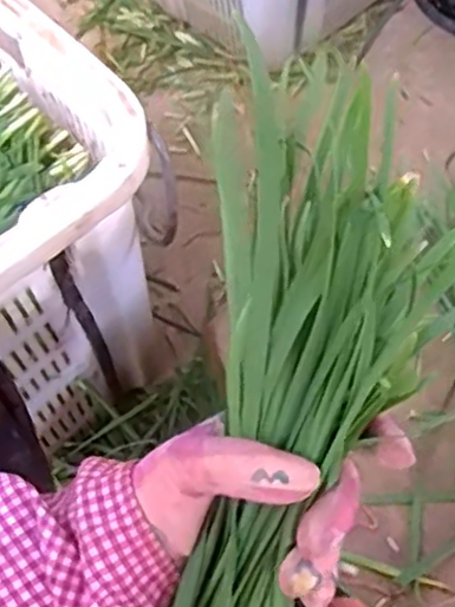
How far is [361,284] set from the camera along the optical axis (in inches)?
11.10

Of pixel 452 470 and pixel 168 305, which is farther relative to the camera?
pixel 168 305

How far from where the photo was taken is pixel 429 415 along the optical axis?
21.48 inches

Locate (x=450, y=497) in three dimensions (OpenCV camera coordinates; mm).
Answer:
(159, 138, 515)

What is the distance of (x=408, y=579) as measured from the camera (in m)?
0.483

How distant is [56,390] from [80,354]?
0.126 feet

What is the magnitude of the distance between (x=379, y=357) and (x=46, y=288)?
326 mm

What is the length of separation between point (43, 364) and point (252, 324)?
1.123ft

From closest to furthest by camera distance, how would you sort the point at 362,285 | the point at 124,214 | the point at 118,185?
1. the point at 362,285
2. the point at 118,185
3. the point at 124,214

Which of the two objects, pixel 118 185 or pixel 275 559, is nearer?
pixel 275 559

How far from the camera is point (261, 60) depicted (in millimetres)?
1045

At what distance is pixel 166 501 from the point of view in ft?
1.005

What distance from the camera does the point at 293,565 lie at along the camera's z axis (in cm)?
29.3

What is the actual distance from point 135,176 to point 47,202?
0.062 metres

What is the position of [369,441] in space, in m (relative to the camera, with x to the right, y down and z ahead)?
(0.059, 0.057, 0.303)

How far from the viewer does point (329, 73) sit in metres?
1.027

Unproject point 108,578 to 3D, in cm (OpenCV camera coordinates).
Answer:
(-5.0, 11.6, 30.7)

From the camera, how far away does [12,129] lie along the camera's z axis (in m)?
0.585

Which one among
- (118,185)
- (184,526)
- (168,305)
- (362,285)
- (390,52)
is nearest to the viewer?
(362,285)

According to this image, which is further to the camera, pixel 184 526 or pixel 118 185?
pixel 118 185

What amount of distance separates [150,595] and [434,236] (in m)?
0.422

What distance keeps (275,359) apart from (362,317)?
4.0 centimetres

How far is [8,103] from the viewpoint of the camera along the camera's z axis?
0.600 metres
